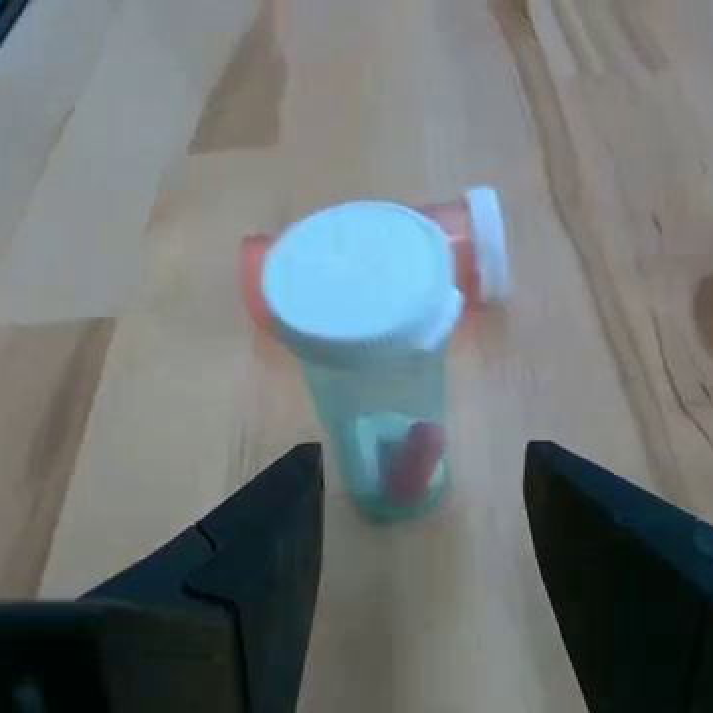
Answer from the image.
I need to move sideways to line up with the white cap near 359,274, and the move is 1.2 cm to the left.
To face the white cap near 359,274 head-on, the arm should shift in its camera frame up.
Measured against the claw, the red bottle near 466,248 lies right.
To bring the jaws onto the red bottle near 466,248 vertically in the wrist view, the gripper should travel 2.8 cm up.
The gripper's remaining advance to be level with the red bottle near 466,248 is 5.0 cm.
